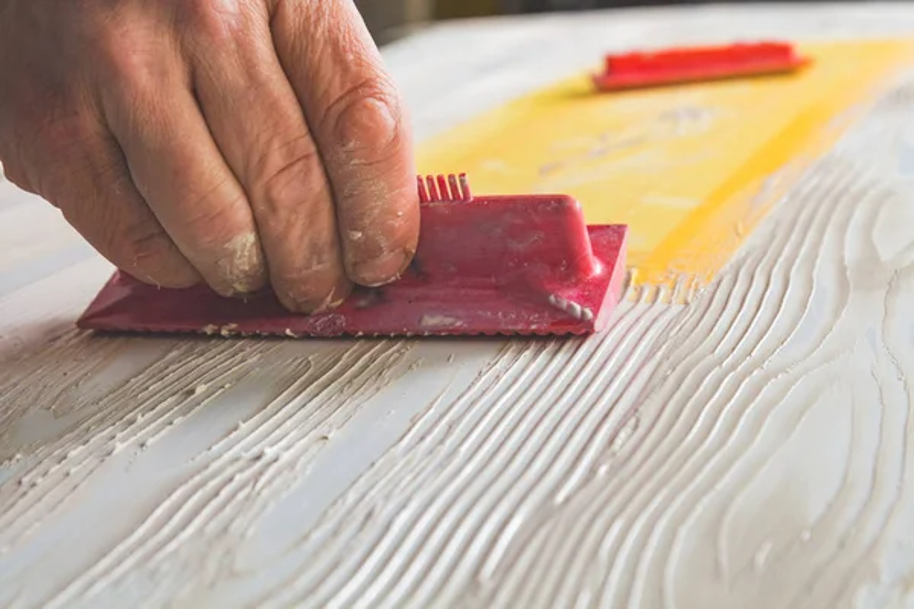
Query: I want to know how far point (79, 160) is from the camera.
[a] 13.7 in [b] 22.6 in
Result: [a]
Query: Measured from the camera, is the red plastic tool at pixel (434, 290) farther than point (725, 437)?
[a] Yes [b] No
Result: [a]
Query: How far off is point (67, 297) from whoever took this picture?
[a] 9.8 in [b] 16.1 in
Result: [b]
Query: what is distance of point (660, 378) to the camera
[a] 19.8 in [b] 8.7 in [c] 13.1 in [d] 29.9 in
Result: [c]
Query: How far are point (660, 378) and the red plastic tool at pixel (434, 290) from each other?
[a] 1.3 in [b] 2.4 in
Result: [b]
